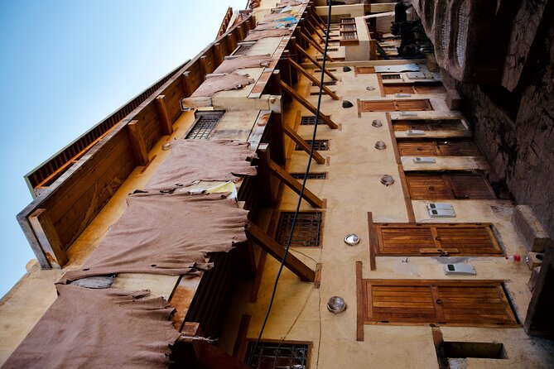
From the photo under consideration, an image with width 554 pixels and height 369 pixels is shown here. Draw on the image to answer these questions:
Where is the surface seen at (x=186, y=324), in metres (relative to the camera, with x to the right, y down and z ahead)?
(-0.73, 1.14, 3.15)

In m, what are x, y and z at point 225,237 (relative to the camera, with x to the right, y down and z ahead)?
(-0.52, 0.54, 3.97)

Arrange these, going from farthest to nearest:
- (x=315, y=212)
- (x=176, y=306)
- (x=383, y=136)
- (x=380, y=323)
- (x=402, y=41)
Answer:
1. (x=402, y=41)
2. (x=383, y=136)
3. (x=315, y=212)
4. (x=380, y=323)
5. (x=176, y=306)

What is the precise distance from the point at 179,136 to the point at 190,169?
304 centimetres

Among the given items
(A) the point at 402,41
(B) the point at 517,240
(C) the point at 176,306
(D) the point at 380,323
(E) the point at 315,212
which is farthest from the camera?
(A) the point at 402,41

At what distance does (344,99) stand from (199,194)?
21.0 feet

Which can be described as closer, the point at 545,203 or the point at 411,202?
the point at 545,203

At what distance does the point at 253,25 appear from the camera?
15.5 meters

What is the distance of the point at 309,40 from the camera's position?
12.6 m

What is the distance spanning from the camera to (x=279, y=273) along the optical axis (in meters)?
4.50

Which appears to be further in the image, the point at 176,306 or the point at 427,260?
the point at 427,260

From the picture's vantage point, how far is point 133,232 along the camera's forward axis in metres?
4.06

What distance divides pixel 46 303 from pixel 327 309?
11.0 ft

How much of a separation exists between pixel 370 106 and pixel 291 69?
275 cm

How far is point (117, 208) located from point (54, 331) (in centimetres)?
318

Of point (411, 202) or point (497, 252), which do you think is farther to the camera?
point (411, 202)

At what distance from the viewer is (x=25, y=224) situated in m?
4.60

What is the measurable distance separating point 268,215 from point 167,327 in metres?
3.41

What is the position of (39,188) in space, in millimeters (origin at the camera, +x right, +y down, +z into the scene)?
(-3969, 62, 6500)

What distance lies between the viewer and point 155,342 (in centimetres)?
295

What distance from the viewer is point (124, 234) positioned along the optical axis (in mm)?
4051

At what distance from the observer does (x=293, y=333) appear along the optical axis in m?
4.52

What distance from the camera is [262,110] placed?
698cm
